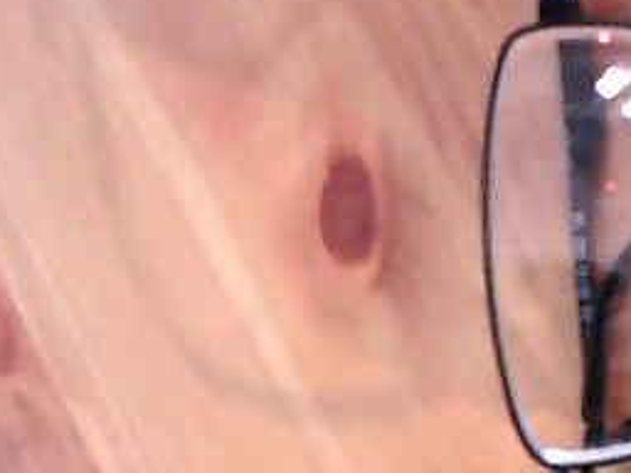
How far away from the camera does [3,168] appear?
222mm

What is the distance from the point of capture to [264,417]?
0.18 m

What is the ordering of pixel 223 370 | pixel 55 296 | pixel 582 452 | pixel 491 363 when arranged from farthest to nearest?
pixel 55 296 > pixel 223 370 > pixel 491 363 > pixel 582 452

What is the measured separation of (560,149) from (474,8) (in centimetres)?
2.7

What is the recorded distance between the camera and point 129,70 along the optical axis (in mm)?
197

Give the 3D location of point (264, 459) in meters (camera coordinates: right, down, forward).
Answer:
(-0.008, 0.036, 0.184)

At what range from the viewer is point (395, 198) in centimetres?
16.3

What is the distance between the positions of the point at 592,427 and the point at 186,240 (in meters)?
0.08

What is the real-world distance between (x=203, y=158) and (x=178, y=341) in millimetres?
32

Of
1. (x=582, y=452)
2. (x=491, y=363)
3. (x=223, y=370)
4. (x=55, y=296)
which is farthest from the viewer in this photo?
(x=55, y=296)

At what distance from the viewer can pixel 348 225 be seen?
0.553 ft

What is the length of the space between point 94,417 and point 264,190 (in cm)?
6.0

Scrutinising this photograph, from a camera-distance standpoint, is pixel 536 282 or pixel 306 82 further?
pixel 306 82

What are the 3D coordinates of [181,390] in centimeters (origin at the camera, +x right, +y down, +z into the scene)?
(-2.2, 2.6, 19.5)

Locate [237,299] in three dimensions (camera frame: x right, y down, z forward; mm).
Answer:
(-12, 10, 185)

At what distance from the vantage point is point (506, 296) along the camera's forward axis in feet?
0.48

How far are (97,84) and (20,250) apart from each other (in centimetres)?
3.7

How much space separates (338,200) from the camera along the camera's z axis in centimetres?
17.0

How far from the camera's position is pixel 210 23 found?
184 millimetres

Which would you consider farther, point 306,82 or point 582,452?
point 306,82

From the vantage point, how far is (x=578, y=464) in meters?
0.13

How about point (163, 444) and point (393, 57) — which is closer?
point (393, 57)
